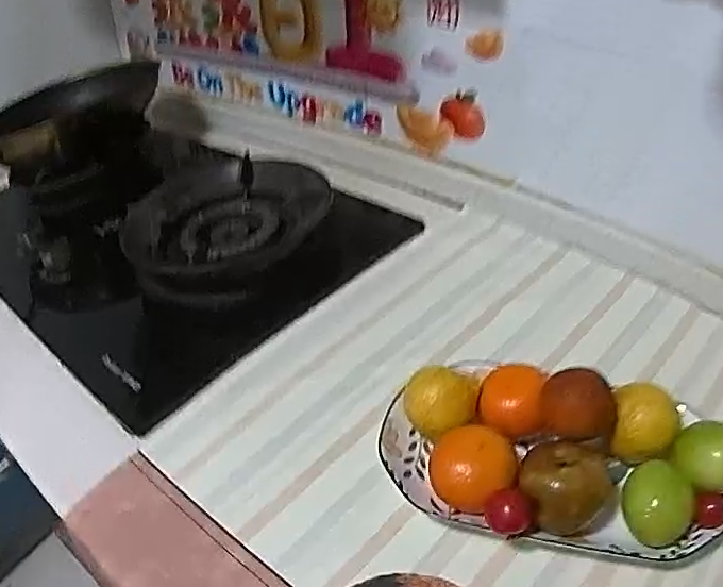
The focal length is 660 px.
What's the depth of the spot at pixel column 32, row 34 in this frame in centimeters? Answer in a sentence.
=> From the lens, the spot at pixel column 32, row 34 is about 105.0 cm away.
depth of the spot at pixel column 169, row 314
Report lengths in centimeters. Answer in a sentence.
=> The camera is separated from the spot at pixel column 169, row 314 by 67.6 cm.
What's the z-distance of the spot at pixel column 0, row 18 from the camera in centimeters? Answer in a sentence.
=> The spot at pixel column 0, row 18 is at a depth of 98.2 cm.
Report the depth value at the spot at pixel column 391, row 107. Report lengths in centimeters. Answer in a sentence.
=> Looking through the camera, the spot at pixel column 391, row 107 is about 80.7 cm away.
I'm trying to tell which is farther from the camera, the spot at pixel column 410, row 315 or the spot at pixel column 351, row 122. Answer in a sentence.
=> Of the spot at pixel column 410, row 315 and the spot at pixel column 351, row 122, the one sitting further away is the spot at pixel column 351, row 122.
